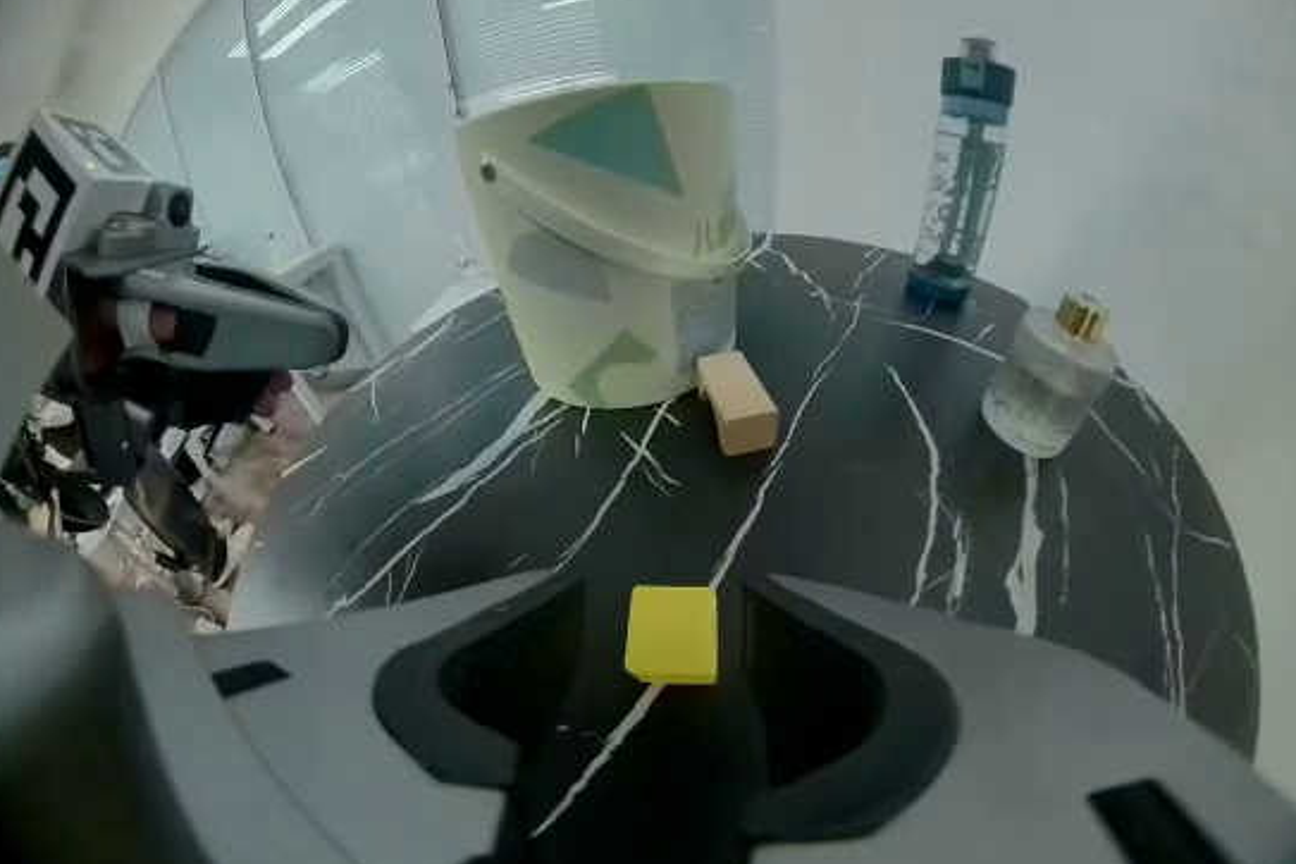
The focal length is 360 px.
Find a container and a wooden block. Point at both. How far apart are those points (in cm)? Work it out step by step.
Container: pixel (612, 244), depth: about 16.9 cm
Wooden block: pixel (738, 402), depth: about 19.6 cm
Gap in the image plane: about 10.3 cm
Depth gap = 19.6 - 16.9 = 2.7 cm
Total distance = sqrt(gap in the image plane^2 + depth gap^2) = sqrt(10.3^2 + 2.7^2) = 10.6 cm
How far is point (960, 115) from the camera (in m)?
0.221
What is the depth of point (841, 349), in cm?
27.8
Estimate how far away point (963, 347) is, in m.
0.269
